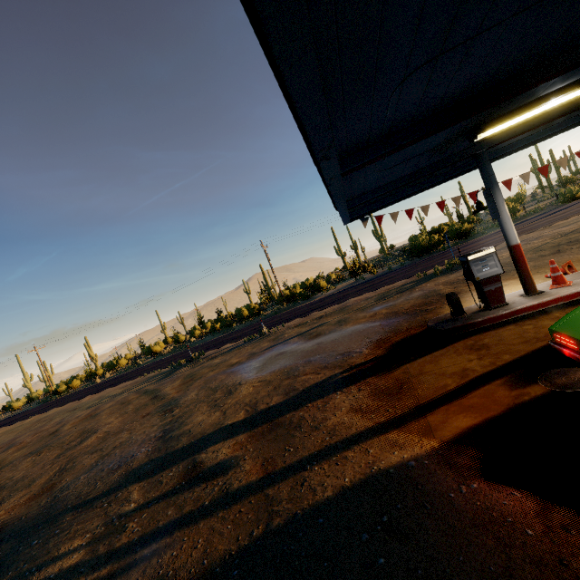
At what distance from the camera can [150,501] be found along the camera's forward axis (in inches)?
210

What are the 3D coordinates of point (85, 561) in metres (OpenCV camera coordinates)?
(-3.09, 4.10, 4.38)

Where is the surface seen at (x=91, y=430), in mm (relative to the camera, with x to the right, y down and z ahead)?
(-8743, 6222, 12805)

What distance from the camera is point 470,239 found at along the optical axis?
86.5 feet

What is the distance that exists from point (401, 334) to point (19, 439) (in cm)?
2457

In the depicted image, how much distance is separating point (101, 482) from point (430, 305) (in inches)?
440

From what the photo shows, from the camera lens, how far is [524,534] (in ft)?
8.29

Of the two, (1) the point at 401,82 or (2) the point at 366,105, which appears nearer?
(1) the point at 401,82

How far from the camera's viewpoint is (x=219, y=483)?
16.3 ft

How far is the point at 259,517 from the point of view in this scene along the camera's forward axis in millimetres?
3910

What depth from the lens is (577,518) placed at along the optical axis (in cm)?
247

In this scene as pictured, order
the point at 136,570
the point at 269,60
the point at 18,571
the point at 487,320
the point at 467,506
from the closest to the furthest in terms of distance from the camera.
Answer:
1. the point at 269,60
2. the point at 467,506
3. the point at 136,570
4. the point at 18,571
5. the point at 487,320

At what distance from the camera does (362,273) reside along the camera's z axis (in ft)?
123

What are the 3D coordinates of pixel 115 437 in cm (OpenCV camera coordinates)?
(-624, 526, 1037)

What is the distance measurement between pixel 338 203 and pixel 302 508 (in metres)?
5.53

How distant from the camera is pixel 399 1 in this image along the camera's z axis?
202 cm

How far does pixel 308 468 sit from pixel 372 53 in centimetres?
517

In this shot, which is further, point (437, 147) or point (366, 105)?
point (437, 147)

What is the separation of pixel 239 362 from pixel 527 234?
1755cm

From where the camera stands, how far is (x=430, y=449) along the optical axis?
153 inches

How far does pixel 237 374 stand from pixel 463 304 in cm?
884

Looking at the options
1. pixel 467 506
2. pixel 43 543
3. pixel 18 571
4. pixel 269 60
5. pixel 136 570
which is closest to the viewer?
pixel 269 60

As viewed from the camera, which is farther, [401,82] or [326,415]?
[326,415]
